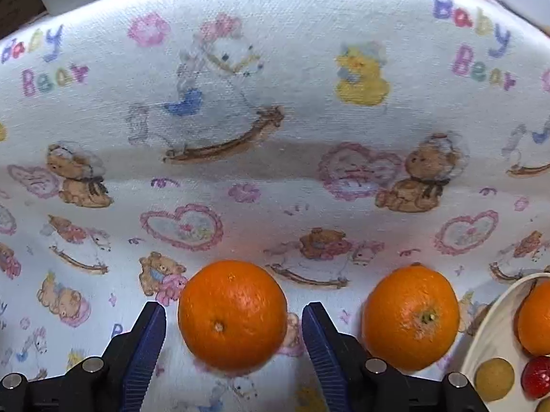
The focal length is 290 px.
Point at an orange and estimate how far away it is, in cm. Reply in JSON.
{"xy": [233, 315], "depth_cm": 11.3}
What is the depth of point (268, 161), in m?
0.091
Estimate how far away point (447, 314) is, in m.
0.098
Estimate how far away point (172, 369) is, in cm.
13.9
